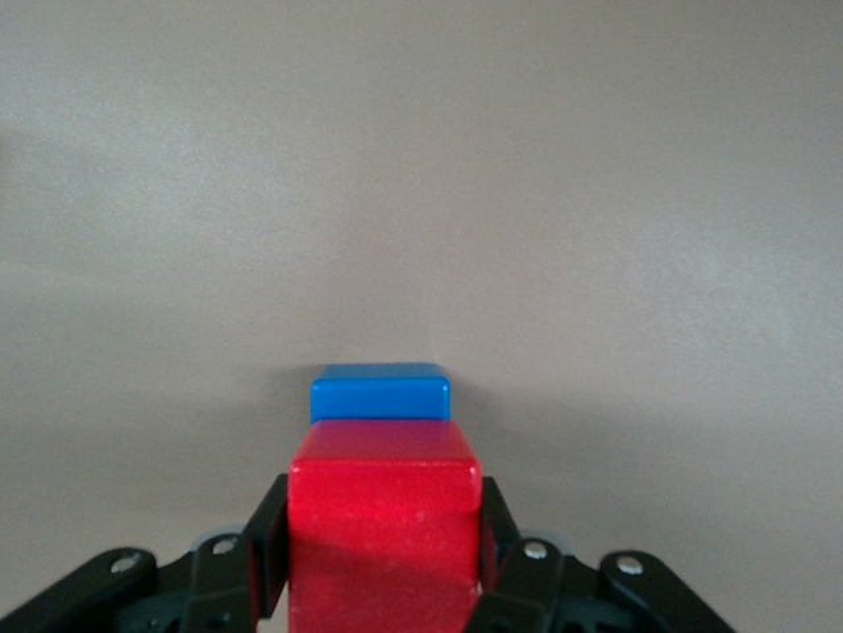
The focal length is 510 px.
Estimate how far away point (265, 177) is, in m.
0.220
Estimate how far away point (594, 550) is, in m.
0.240
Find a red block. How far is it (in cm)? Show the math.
Location: (385, 493)
Edges: (290, 526), (478, 526)
Apparent size = 478 − 290 = 188 px
True size ≈ 4.9 cm
Depth = focal length × true size ÷ apparent size = 510 × 4.9 ÷ 188 = 13.3 cm
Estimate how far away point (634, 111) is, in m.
0.232
